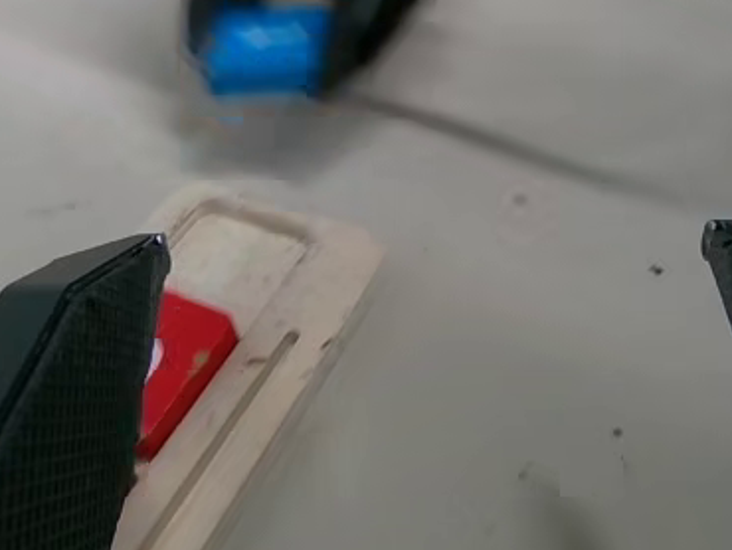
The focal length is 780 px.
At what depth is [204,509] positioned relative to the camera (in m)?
0.15

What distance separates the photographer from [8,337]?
7.1cm

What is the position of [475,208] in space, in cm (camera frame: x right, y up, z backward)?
(2.7, 1.7, -19.2)

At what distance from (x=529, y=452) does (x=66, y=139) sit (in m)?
0.16

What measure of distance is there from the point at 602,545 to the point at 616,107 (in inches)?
4.82

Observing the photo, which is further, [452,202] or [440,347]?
[452,202]

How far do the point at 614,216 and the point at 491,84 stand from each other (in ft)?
0.20

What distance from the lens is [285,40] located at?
18.4 cm

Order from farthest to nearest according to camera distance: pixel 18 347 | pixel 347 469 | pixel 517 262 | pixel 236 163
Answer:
pixel 236 163 → pixel 517 262 → pixel 347 469 → pixel 18 347

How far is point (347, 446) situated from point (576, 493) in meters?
0.04

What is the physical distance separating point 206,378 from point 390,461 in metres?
0.04

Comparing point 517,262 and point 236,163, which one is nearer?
point 517,262

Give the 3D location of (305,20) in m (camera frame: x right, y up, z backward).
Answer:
(-0.015, 0.062, -0.187)

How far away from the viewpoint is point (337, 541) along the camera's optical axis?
5.60 inches

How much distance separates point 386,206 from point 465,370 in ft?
0.17

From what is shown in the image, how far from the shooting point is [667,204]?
0.614ft

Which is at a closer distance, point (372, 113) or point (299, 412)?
point (299, 412)

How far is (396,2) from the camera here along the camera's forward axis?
18.8cm

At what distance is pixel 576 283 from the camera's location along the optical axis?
174 millimetres

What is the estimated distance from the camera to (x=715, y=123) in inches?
8.04

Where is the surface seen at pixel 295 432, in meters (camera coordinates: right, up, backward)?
(-0.014, -0.031, -0.157)

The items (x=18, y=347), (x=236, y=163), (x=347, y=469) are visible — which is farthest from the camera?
(x=236, y=163)

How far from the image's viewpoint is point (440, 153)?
8.12 inches
